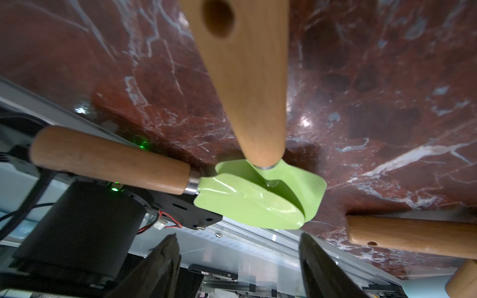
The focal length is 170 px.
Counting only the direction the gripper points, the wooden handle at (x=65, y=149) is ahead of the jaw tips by 1.6 centimetres.
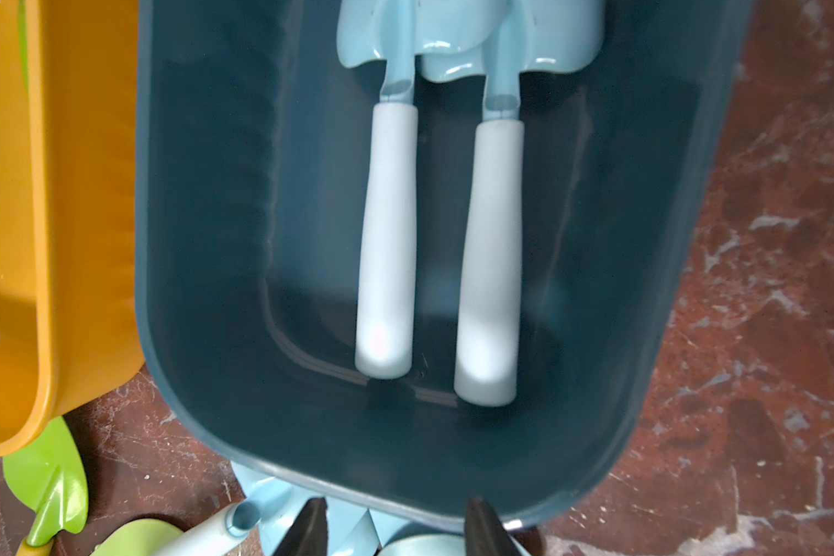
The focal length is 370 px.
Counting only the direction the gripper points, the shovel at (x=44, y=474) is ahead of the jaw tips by 10.8 centimetres.
